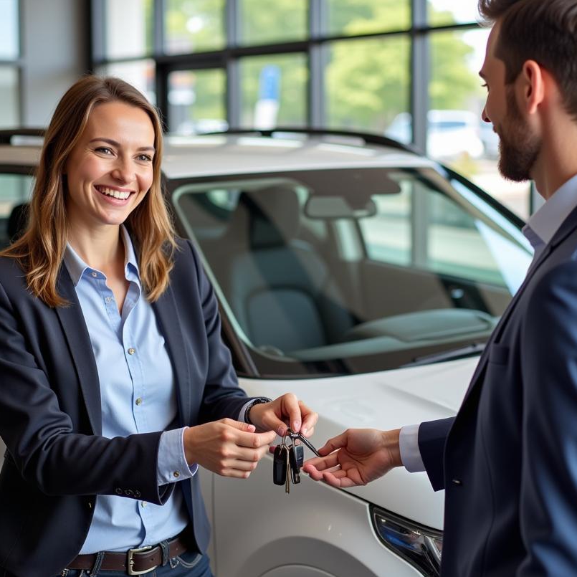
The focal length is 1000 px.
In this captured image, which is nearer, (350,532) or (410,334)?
(350,532)

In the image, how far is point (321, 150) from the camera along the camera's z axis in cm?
327

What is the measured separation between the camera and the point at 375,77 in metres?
8.05

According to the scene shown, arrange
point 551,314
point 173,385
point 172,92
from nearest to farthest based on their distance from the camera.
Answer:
point 551,314, point 173,385, point 172,92

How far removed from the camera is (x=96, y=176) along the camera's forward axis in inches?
70.6

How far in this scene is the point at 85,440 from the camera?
1646 mm

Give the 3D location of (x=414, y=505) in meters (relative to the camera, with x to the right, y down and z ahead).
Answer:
(0.24, 0.42, 1.93)

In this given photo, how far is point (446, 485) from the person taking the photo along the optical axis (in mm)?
1378

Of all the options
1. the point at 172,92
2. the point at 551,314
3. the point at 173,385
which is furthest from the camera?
the point at 172,92

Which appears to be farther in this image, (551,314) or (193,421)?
(193,421)

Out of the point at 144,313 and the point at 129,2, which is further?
the point at 129,2

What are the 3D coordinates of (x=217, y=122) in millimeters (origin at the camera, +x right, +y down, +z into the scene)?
(-700, -1640, 9850)

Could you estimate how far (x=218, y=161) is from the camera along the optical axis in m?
2.96

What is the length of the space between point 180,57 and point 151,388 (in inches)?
337

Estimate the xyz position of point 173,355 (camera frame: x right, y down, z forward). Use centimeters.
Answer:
(-21, 12, 185)

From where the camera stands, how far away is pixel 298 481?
1727mm

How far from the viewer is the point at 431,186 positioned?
10.6 feet

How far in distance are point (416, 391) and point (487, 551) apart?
1.06m

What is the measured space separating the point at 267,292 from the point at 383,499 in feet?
4.26

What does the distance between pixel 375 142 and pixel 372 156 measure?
38 centimetres

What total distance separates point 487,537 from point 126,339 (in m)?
0.80

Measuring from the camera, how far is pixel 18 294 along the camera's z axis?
1.71 metres

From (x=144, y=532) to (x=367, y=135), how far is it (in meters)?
2.12
